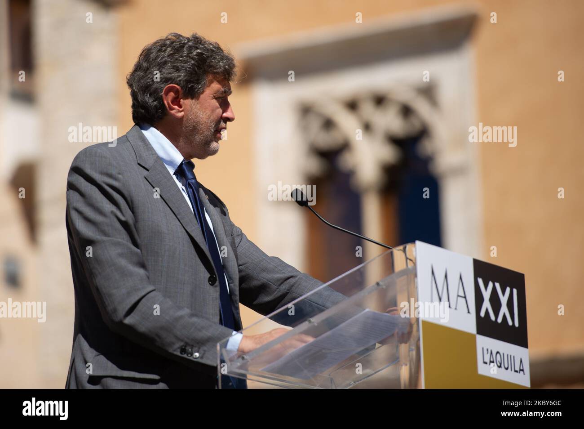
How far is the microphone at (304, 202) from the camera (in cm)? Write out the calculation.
Edge pixels: (292, 190), (388, 249)
Physical size across the line of sight ≈ 29.6 cm
Size in pixels = √((388 - 292)² + (249 - 190)²) = 113 px
Focal length ≈ 2130 px
Depth = focal length · physical size / size in pixels = 2130 · 29.6 / 113 = 557.9 cm
